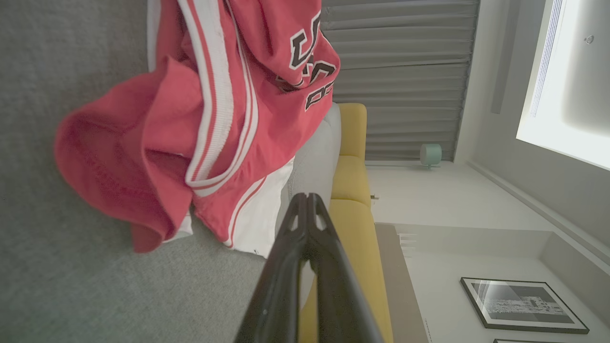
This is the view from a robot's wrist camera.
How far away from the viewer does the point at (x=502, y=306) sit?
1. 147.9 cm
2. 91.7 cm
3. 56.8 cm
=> 1.
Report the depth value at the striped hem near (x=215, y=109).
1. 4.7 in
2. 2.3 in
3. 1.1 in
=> 1.
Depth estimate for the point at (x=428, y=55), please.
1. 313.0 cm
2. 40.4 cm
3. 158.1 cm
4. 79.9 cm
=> 1.
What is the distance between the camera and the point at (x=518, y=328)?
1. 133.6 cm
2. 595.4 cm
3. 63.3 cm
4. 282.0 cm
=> 1.
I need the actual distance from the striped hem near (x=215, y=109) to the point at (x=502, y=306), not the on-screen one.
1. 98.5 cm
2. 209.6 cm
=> 2.
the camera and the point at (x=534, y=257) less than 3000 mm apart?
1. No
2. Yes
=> 2.
